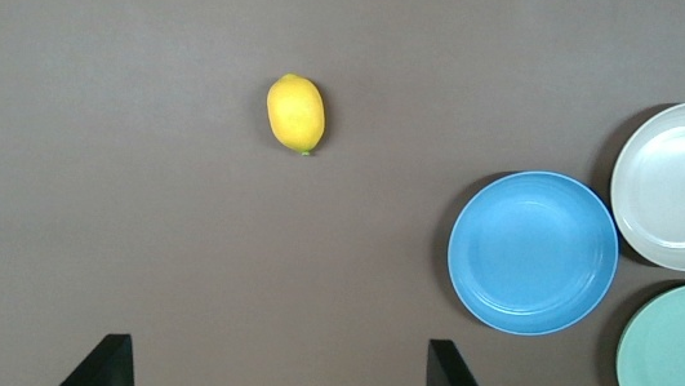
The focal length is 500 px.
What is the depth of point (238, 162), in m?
0.610
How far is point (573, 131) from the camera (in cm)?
58.5
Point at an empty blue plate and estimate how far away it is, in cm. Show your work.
Location: (533, 252)
Endpoints: (448, 253), (618, 253)
Span in pixels = 618 - 448 = 170 px
Physical span ≈ 19.1 cm
Distance from the camera = focal length · physical span / span in pixels = 500 · 19.1 / 170 = 56.2 cm
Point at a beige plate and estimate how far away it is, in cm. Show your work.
Location: (676, 185)
Endpoints: (665, 110), (665, 266)
Span in pixels = 266 - 110 = 156 px
Physical span ≈ 17.9 cm
Distance from the camera = focal length · physical span / span in pixels = 500 · 17.9 / 156 = 57.4 cm
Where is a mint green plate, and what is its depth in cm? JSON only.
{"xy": [676, 363], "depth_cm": 58.3}
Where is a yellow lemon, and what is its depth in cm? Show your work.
Location: (297, 112)
Endpoints: (296, 74), (296, 151)
Span in pixels = 151 - 74 = 77 px
Physical span ≈ 8.7 cm
Distance from the camera = focal length · physical span / span in pixels = 500 · 8.7 / 77 = 56.5 cm
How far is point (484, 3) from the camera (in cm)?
57.7
